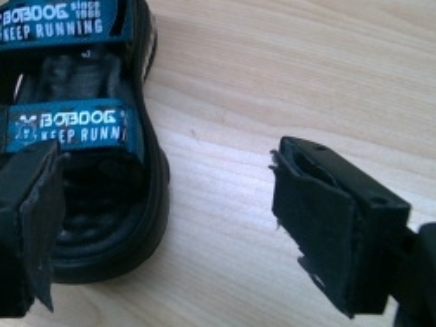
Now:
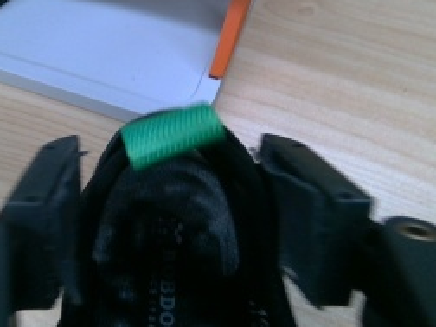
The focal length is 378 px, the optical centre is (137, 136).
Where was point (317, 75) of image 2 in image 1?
out of view
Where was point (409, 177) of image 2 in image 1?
[267, 10]
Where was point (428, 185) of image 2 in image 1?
[279, 13]
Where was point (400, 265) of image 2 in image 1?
on the gripper
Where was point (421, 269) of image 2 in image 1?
on the gripper
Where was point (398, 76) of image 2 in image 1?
out of view
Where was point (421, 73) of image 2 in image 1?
out of view
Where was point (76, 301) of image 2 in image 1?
on the gripper
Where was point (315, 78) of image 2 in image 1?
out of view
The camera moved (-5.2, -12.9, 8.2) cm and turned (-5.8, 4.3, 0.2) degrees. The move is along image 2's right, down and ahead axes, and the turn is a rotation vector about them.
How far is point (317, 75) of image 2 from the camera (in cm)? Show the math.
In image 1: out of view, so can't triangulate
Estimated depth ≈ 19.5 cm
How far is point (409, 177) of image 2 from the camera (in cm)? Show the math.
In image 1: (267, 10)
Lens distortion: small
Corrected for the turn = (267, 10) rotated by (5.8, -4.3, -0.2) degrees = (240, -31)
Shift in y = -31 - 177 = -208 px
Pixels from centre = -31 - 136 = -167 px
Depth = (focal length · move down - pixels from centre · move ahead) / shift = (378 · (-12.9) - (-167) · 8.2) / (-208) = (-4876.2 - (-1369.4)) / (-208) = -3506.8 / (-208) = 16.9 cm
